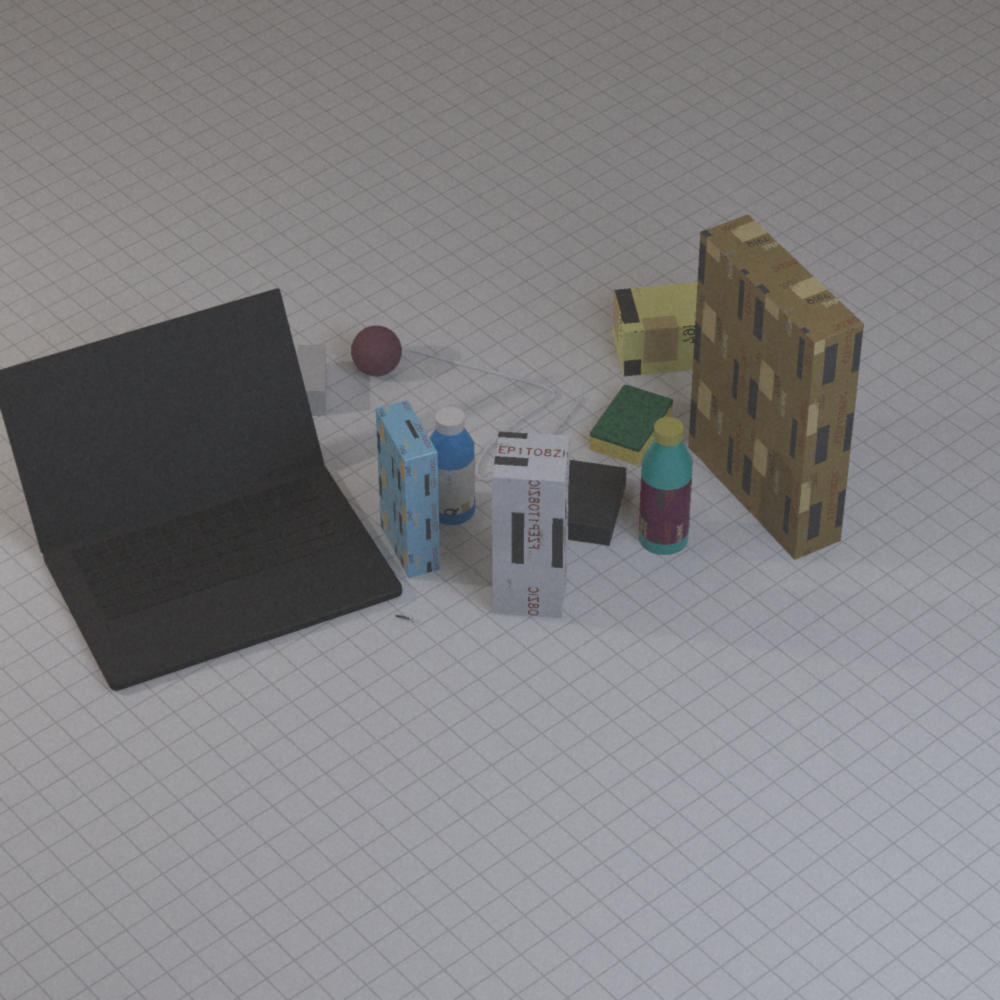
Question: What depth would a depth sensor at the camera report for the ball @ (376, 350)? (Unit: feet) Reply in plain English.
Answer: The camera sees the ball @ (376, 350) at a depth of 10 feet.

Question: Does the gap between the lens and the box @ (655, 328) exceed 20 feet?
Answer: no

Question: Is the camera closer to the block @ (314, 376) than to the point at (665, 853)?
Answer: no

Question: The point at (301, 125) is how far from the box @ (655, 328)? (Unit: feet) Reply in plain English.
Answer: The distance from the box @ (655, 328) to the point at (301, 125) is 2 feet.

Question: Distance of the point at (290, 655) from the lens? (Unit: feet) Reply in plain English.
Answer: The camera is separated from the point at (290, 655) by 10 feet.

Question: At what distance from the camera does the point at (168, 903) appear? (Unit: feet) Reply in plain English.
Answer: Seen from the camera, the point at (168, 903) lies at a depth of 9 feet.

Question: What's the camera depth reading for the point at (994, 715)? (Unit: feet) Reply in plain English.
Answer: The distance between the camera and the point at (994, 715) comes out to 9 feet.

